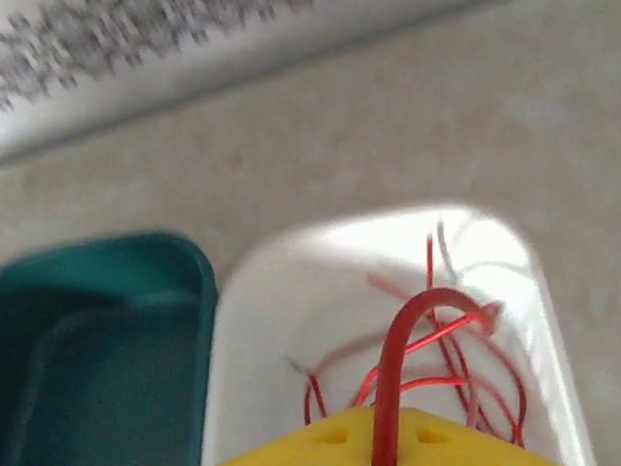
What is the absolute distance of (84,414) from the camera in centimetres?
36.3

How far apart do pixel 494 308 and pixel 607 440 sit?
0.287ft

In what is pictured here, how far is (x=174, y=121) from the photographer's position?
49.6 centimetres

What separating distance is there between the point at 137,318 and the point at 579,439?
0.28 meters

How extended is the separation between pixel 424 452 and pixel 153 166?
1.415ft

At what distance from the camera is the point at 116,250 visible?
35.3 cm

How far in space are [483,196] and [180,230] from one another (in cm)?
21.7

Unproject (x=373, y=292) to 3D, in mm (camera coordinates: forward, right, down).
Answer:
(341, 38, 35)

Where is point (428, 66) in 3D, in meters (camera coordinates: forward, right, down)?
(0.445, 0.094, -0.133)

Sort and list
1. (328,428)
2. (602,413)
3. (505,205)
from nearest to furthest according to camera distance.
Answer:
(328,428), (602,413), (505,205)

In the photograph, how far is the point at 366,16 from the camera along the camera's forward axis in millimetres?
488

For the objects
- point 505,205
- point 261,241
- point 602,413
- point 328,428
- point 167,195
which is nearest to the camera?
point 328,428

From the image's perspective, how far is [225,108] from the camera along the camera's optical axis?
487 mm

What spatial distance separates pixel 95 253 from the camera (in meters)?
0.36

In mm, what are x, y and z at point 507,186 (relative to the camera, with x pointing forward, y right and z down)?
(363, 129, -30)

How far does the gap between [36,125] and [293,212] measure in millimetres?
275

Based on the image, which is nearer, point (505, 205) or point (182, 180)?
point (505, 205)

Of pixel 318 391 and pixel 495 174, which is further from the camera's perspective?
pixel 495 174

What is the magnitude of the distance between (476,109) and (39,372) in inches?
13.60

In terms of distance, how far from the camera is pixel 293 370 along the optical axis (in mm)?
334

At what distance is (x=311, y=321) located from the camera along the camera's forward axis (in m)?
0.35

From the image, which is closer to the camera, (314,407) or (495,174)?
(314,407)

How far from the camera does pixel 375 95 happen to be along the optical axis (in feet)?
1.46
